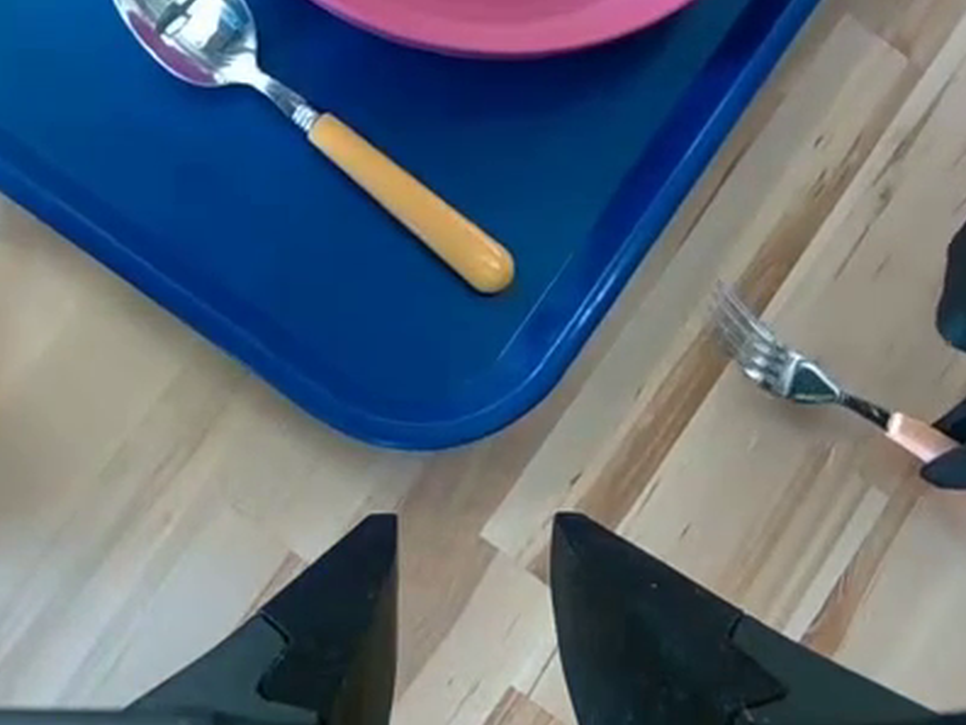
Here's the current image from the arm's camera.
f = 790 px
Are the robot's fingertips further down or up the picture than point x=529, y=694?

Up

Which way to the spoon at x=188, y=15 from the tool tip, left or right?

Left

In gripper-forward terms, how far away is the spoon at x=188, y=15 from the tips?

About 9.3 inches

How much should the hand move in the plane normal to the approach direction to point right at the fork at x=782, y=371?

Right 5.7 inches, then down 1.5 inches

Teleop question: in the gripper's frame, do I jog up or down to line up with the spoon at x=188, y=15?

Up

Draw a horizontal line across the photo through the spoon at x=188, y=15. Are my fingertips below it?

Yes

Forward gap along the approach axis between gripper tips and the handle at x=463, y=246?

About 8.6 inches

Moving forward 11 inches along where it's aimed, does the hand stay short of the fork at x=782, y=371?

No

